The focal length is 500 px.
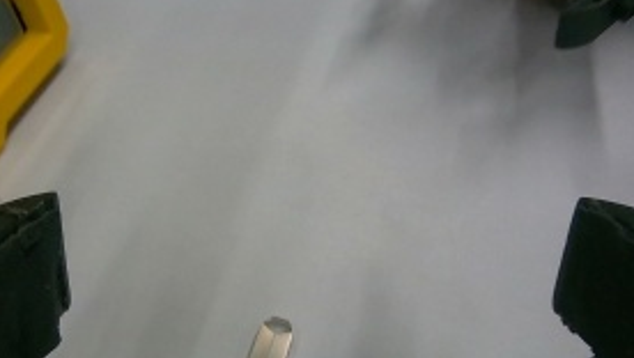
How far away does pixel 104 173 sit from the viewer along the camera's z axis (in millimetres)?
226

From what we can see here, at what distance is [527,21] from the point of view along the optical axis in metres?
0.30

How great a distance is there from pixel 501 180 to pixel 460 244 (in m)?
0.04

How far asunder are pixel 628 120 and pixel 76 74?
0.933ft

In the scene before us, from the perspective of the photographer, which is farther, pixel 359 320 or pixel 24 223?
pixel 359 320

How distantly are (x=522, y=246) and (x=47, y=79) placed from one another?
255mm

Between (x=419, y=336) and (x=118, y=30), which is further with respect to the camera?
(x=118, y=30)

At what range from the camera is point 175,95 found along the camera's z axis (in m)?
0.26

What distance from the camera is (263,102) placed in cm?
25.8

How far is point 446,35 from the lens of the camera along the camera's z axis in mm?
294

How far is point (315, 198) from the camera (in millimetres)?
220

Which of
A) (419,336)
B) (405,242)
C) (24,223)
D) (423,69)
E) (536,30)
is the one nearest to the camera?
(24,223)

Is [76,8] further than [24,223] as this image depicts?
Yes

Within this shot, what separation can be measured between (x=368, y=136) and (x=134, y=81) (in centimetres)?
13.2

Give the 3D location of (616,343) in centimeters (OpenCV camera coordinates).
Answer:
(4.6, 2.6, 8.2)

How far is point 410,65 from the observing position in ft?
0.91

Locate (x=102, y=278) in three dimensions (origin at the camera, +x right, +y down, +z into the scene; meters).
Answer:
(-0.086, 0.040, 0.191)

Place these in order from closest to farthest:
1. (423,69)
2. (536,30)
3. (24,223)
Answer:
(24,223), (423,69), (536,30)

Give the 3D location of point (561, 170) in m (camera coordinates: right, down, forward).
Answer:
(0.107, -0.003, 0.232)

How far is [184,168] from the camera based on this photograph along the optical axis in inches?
9.01

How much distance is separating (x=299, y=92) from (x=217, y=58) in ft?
0.18

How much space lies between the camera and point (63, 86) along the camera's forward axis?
0.867 ft

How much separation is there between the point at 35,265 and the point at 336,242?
14.3 cm
